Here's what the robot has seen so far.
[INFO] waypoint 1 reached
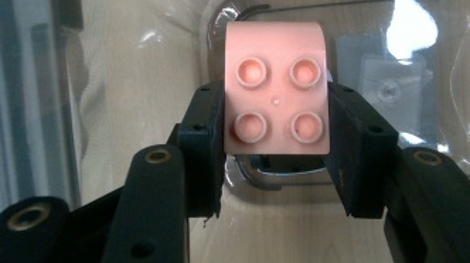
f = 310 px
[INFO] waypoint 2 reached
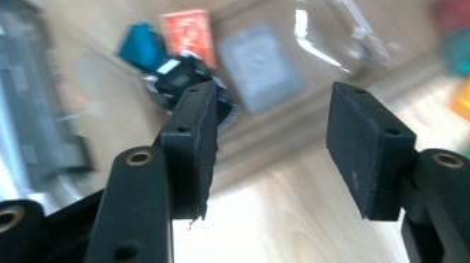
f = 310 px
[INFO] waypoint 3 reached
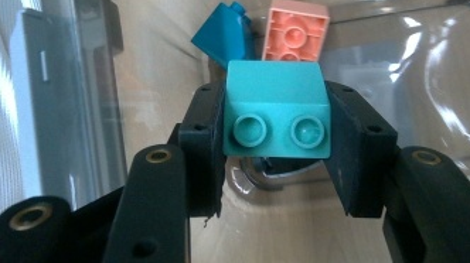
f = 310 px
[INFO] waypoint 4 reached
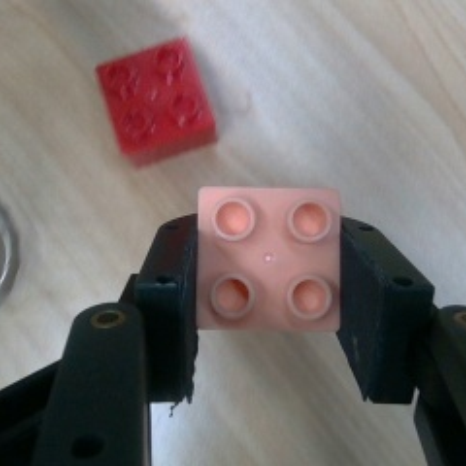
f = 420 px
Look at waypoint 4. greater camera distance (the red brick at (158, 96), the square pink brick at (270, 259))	the red brick
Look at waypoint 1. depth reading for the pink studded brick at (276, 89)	10.6 cm
